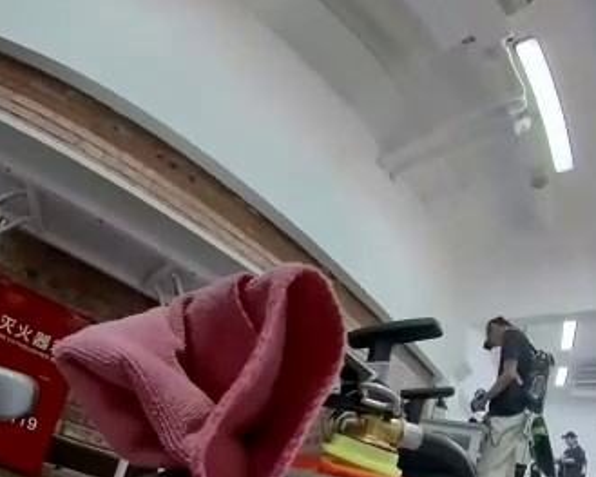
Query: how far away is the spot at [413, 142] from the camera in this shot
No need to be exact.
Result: 2.4 m
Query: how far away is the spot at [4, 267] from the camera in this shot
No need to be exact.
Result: 0.6 m
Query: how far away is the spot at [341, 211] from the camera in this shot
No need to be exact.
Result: 1.9 m
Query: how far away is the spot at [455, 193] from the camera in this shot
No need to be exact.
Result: 3.0 m
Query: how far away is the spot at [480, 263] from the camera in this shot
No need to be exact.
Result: 3.4 m
